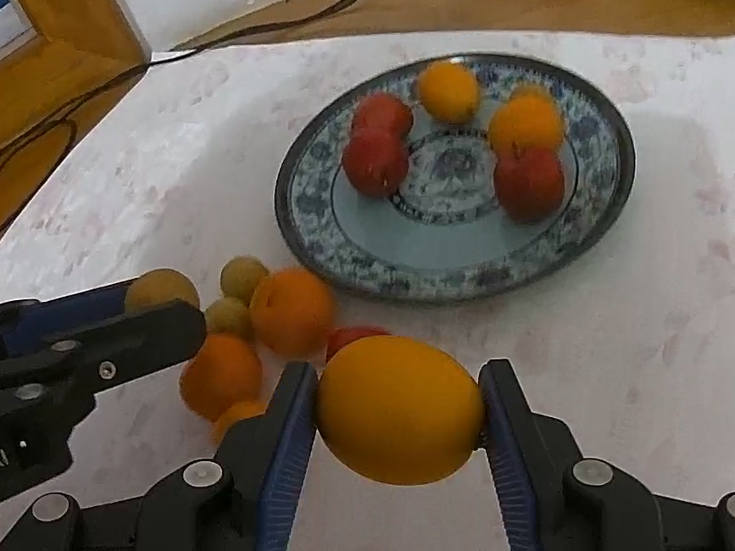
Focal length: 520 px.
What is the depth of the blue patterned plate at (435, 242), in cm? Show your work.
Real size ~ 17.4 cm
Edge pixels: (274, 208), (633, 148)
Size in the image = sqrt((633 - 274)**2 + (208 - 148)**2) = 364 px
Distance = focal length * real size / size in the image = 520 * 17.4 / 364 = 24.9 cm
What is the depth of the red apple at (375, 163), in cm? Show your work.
Real size ~ 3.2 cm
Edge pixels: (345, 146), (403, 179)
Size in the image = sqrt((403 - 345)**2 + (179 - 146)**2) = 67 px
Distance = focal length * real size / size in the image = 520 * 3.2 / 67 = 24.8 cm
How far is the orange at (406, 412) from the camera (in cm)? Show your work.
Real size ~ 3.6 cm
Edge pixels: (318, 391), (480, 431)
Size in the image = sqrt((480 - 318)**2 + (431 - 391)**2) = 167 px
Distance = focal length * real size / size in the image = 520 * 3.6 / 167 = 11.2 cm
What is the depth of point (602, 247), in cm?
21.3
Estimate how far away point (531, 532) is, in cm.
7.0
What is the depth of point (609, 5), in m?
0.358
